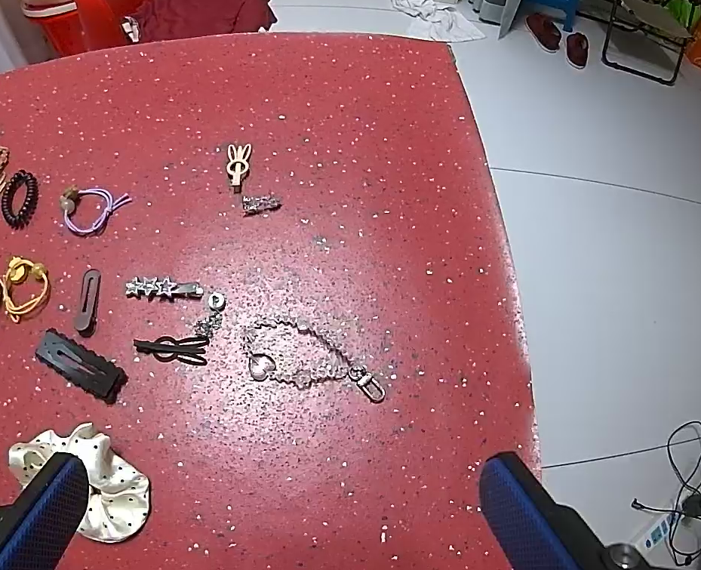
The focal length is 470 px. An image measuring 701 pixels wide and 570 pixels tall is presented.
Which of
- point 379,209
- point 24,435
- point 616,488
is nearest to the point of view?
point 24,435

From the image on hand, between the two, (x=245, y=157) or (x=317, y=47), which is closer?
(x=245, y=157)

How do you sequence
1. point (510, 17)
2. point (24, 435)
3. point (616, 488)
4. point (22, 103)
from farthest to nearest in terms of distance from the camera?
1. point (510, 17)
2. point (616, 488)
3. point (22, 103)
4. point (24, 435)

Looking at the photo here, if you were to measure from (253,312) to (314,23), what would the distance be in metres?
1.39

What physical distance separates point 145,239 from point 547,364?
2.921ft

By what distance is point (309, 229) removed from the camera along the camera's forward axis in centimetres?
37.6

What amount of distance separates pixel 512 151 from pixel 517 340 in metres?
1.02

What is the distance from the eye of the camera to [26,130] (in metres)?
0.40

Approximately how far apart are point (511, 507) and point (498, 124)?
4.420 ft

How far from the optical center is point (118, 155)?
1.285 ft

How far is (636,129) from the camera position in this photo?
1.37 meters

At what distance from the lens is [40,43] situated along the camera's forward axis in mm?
1121

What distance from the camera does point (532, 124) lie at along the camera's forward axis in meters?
1.29

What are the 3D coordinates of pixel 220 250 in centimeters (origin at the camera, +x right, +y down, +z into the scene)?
(-10.2, -2.8, 35.9)

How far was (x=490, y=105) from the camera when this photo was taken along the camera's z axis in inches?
51.16

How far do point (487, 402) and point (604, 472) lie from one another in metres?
0.79

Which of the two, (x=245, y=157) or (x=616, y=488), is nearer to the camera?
(x=245, y=157)

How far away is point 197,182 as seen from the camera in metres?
0.39

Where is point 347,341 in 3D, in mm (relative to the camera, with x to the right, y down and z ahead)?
(-2, 41, 339)

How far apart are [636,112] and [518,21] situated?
22.26 inches

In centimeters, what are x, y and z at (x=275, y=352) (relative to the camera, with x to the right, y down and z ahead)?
(-5.3, 4.8, 32.9)

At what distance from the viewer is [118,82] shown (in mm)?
441

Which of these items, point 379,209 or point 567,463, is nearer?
point 379,209
